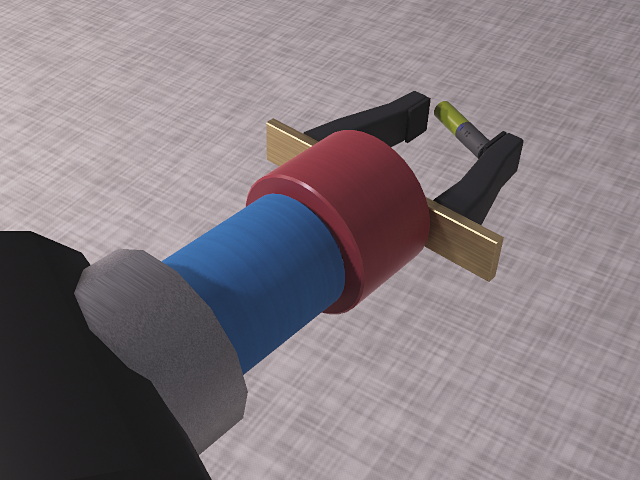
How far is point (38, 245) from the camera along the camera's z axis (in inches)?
12.01

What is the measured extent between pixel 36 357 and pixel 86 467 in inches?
1.74

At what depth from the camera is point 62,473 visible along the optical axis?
8.86 inches

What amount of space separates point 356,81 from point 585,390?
499 mm

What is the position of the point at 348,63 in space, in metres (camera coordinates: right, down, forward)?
(0.035, -0.220, 1.077)

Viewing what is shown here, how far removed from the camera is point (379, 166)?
0.368 meters

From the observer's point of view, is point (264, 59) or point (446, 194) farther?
point (264, 59)

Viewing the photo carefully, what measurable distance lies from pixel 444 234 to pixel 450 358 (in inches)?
14.29

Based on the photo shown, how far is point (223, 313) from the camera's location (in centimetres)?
31.5

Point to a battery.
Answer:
(461, 128)

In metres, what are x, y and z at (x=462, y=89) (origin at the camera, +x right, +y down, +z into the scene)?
(0.169, -0.178, 1.024)

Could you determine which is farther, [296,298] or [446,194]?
[446,194]

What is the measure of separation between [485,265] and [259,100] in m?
0.689

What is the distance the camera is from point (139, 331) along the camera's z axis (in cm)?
28.6

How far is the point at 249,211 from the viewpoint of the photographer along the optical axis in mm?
353

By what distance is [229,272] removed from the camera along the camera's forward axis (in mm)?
323

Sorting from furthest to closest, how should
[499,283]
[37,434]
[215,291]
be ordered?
[499,283] > [215,291] > [37,434]

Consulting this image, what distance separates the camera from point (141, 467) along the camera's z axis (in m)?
0.236
